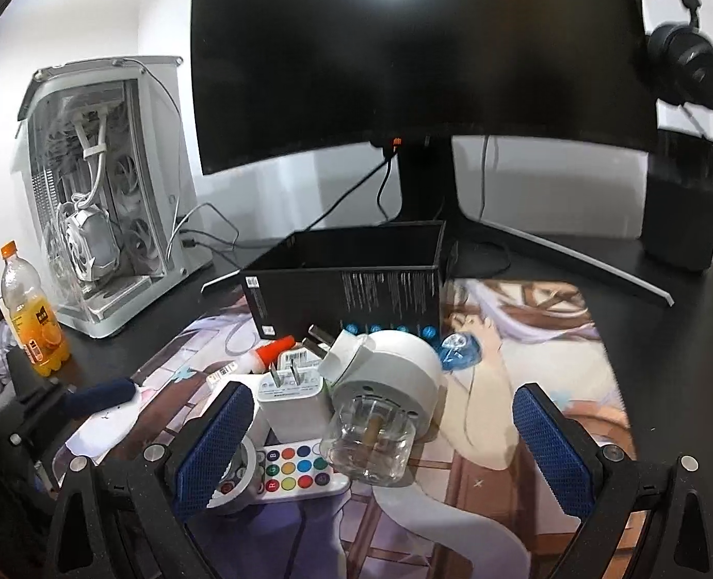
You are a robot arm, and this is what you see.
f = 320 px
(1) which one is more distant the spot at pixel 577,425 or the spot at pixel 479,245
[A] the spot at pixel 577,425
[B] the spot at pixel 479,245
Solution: B
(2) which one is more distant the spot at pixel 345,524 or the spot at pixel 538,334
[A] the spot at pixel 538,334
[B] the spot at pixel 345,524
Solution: A
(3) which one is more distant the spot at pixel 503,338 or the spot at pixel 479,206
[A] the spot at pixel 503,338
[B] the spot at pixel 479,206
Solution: B
